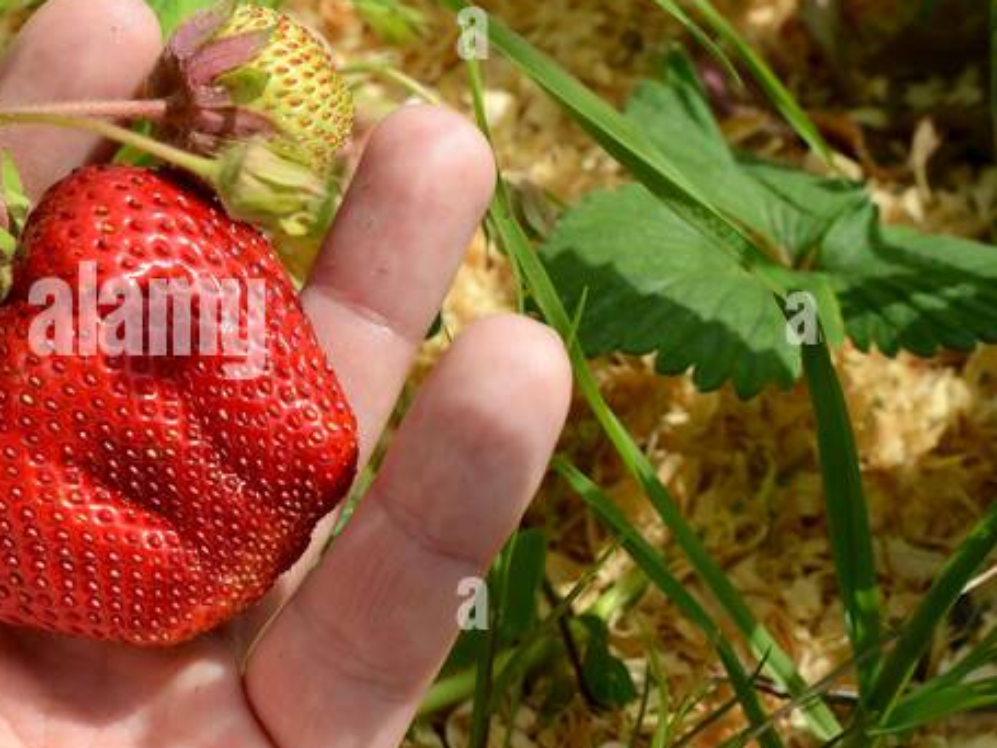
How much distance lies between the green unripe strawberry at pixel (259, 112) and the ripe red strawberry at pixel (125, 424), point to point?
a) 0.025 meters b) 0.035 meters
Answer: b) 0.035 meters
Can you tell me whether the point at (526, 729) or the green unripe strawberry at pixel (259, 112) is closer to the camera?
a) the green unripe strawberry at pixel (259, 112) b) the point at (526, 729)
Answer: a) the green unripe strawberry at pixel (259, 112)
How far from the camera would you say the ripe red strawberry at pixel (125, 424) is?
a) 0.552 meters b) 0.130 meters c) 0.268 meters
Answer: c) 0.268 meters
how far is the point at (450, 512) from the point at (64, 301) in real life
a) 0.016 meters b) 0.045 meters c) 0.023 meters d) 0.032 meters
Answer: b) 0.045 meters
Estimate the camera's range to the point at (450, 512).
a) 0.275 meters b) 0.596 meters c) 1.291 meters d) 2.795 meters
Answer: a) 0.275 meters
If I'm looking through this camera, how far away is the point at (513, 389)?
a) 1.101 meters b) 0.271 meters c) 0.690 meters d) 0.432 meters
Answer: b) 0.271 meters
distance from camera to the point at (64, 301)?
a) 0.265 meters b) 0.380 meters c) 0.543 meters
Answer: a) 0.265 meters
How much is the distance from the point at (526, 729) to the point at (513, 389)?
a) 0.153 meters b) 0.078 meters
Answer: b) 0.078 meters
